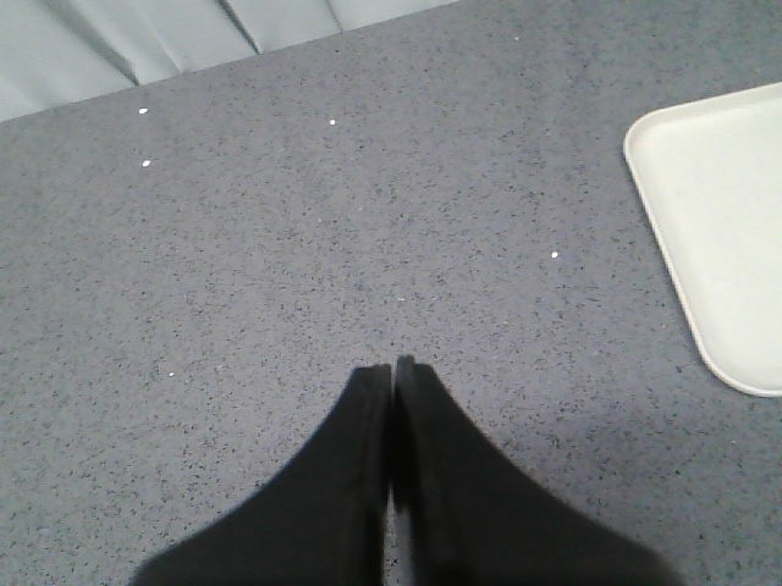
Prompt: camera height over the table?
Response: It's 37.9 centimeters up.

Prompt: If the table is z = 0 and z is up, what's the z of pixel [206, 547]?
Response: It's 31.7 centimeters up.

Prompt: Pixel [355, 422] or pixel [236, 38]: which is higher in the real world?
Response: Pixel [355, 422] is higher.

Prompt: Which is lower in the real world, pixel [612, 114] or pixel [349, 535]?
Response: Pixel [612, 114] is lower.

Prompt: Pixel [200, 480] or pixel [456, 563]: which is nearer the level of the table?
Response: It's pixel [200, 480].

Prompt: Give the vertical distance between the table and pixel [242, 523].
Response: Its height is 31.3 centimeters.

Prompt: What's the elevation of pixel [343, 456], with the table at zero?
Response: Its height is 29.8 centimeters.

